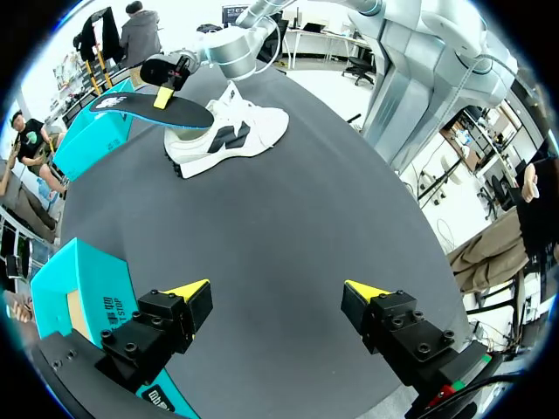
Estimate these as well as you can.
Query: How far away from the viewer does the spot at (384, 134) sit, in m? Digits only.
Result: 0.639
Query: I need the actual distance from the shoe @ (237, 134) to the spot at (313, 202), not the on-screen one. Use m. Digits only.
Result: 0.203
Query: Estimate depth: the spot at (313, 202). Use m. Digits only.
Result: 0.352
